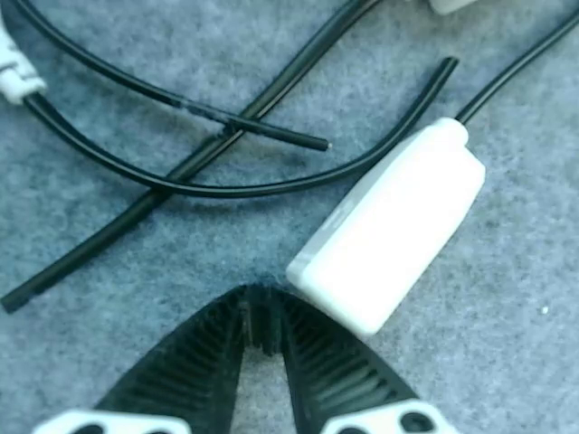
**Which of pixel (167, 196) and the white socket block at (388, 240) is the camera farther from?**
pixel (167, 196)

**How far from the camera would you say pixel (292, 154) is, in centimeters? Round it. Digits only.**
11

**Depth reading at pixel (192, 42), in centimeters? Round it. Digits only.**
11

